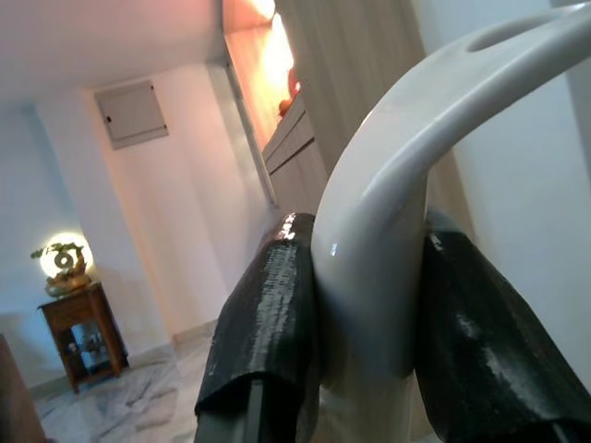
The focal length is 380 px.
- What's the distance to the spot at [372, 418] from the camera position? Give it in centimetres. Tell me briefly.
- Roughly 8 cm from the viewpoint.
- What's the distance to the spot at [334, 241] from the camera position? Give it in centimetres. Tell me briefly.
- Roughly 6 cm from the viewpoint.
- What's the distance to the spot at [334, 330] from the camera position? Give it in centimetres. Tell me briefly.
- Roughly 7 cm from the viewpoint.
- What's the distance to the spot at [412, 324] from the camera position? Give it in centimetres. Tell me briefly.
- Roughly 7 cm from the viewpoint.
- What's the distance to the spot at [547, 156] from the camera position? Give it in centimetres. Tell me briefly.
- Roughly 91 cm from the viewpoint.
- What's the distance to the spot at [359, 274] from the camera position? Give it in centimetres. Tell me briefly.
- Roughly 6 cm from the viewpoint.
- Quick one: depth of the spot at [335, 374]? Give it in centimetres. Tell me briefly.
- It's about 7 cm away.
